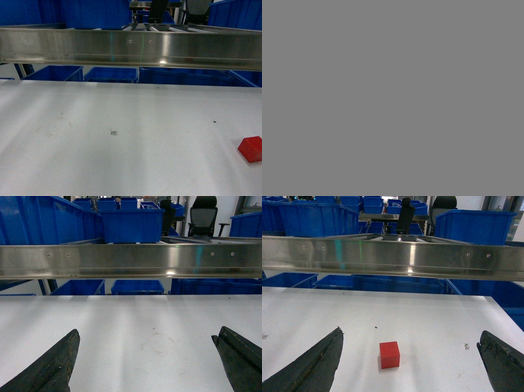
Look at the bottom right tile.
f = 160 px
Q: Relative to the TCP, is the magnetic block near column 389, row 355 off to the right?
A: No.
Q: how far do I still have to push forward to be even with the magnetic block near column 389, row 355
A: Roughly 12.9 centimeters.
